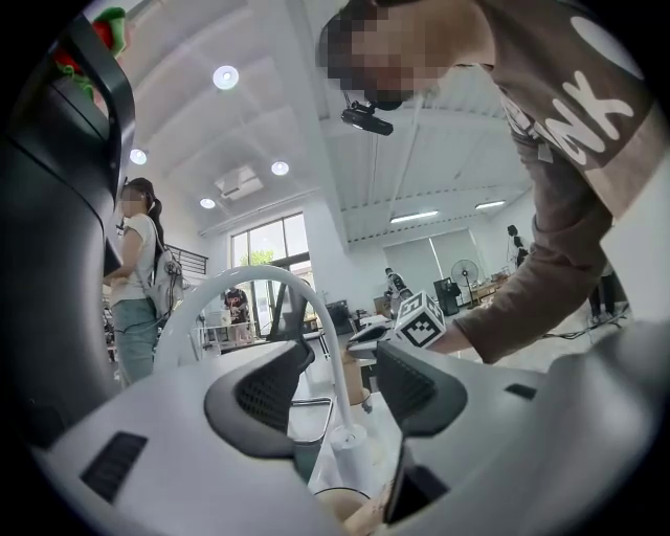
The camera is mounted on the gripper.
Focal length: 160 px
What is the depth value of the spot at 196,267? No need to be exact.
354 centimetres
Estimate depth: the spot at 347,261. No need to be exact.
380 centimetres
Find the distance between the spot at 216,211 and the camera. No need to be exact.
401 centimetres
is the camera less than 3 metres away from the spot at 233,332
Yep
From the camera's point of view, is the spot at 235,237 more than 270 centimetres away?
Yep
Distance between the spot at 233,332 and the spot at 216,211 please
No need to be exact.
386 centimetres
